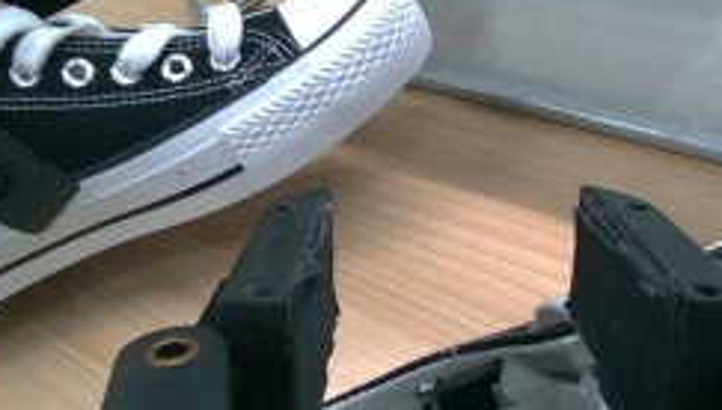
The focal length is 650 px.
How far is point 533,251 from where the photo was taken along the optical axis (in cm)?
24.5

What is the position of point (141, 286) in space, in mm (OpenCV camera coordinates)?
(-90, 34, 274)

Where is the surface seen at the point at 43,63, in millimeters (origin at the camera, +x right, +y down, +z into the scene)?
(-109, -49, 229)

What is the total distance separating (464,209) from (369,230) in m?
0.041

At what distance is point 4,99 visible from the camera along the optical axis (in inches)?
8.96

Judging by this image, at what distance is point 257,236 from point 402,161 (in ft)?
0.712

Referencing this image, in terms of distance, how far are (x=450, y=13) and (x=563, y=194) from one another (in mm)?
180

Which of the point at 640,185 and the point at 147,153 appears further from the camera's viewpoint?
the point at 640,185

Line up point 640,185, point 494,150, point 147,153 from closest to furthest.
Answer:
point 147,153
point 640,185
point 494,150

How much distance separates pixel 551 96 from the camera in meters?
0.313

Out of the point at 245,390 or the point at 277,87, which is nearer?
the point at 245,390

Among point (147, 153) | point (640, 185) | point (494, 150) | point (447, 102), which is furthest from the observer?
point (447, 102)

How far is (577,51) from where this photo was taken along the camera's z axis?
34.1 centimetres

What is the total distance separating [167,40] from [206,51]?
0.58 inches

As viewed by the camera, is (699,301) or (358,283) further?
(358,283)

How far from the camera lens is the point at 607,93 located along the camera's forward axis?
30.8cm

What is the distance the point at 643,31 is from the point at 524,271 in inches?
7.30

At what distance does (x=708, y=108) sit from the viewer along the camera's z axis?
0.286 metres

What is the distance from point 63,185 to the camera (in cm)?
21.6

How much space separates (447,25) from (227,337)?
0.346 meters

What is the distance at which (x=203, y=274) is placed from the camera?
0.889 feet

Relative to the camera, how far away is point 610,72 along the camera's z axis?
12.59 inches

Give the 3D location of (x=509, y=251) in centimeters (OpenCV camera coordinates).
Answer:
(5.8, 1.8, 24.8)
